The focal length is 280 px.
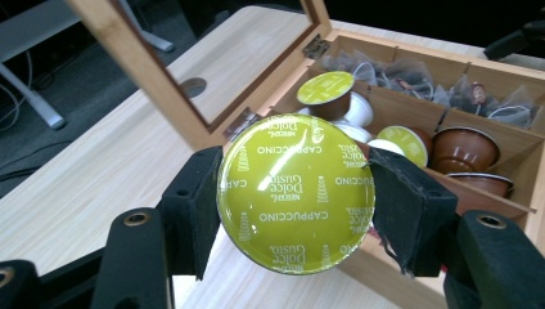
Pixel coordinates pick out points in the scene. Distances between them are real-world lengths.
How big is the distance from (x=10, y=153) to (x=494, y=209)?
6.396 ft

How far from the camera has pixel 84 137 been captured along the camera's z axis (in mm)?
409

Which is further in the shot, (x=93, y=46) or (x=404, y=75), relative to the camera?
(x=93, y=46)

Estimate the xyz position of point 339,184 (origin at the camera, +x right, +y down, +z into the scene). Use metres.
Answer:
(0.020, 0.009, 0.084)

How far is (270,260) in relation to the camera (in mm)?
79

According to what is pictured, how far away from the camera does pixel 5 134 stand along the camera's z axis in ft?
5.028

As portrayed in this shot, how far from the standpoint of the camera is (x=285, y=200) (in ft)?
0.267

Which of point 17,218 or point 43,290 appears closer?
point 43,290

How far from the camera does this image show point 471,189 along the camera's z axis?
19.3cm

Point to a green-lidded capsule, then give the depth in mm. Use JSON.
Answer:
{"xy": [296, 193], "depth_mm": 82}

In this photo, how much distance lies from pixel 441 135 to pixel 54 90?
2145 mm

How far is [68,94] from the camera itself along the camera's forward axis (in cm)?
167.4

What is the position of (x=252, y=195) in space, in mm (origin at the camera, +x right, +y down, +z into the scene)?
(-6, 12, 81)

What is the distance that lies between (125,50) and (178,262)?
0.563ft

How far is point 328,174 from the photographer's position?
8.4 cm

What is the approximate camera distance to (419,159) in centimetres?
24.0

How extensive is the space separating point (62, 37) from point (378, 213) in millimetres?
2515

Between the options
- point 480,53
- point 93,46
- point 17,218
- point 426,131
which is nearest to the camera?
point 426,131
